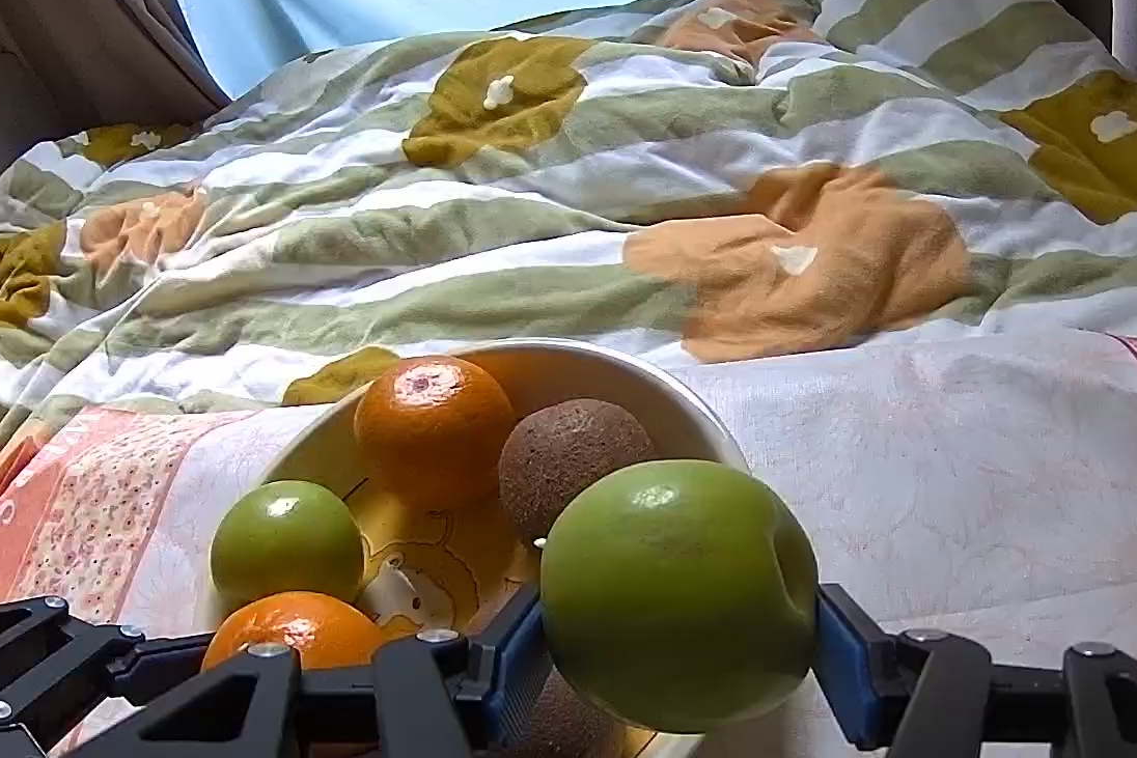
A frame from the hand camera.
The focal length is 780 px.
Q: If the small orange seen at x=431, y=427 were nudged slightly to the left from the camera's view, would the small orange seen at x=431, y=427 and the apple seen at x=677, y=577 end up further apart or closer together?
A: Further apart.
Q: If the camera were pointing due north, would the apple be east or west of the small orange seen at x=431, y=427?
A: East.
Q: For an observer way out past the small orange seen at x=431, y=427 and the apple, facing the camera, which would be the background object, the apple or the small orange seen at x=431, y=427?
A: The apple.
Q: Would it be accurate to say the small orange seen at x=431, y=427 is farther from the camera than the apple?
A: Yes.
